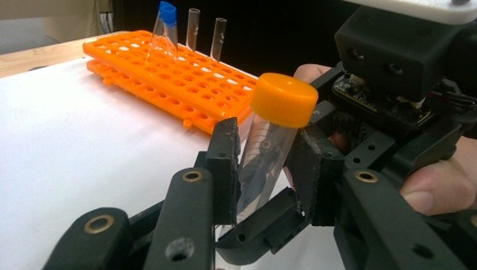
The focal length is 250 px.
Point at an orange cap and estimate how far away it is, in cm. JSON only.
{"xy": [285, 97], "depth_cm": 7.3}
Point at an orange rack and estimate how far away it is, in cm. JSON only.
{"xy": [197, 88], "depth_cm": 31.1}
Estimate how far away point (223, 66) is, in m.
0.380
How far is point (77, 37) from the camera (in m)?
1.650
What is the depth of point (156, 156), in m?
0.272
